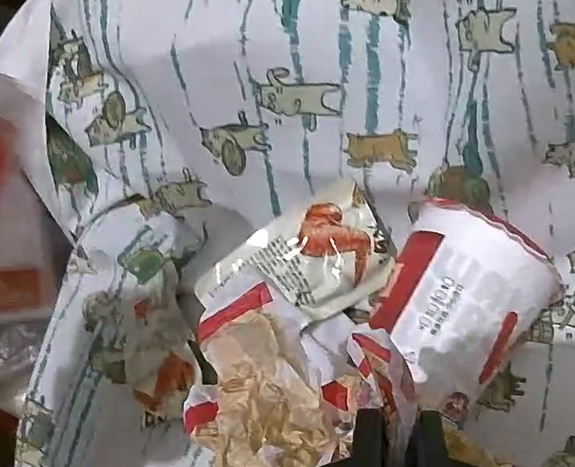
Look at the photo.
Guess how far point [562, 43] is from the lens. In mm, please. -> Depth: 157 mm.
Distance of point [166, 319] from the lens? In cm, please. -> About 34.3 cm.
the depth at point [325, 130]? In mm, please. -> Depth: 288 mm.
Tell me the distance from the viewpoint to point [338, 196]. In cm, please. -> The camera is 29.9 cm from point [338, 196].
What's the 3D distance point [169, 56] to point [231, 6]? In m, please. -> approx 0.050 m
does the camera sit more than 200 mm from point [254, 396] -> No.
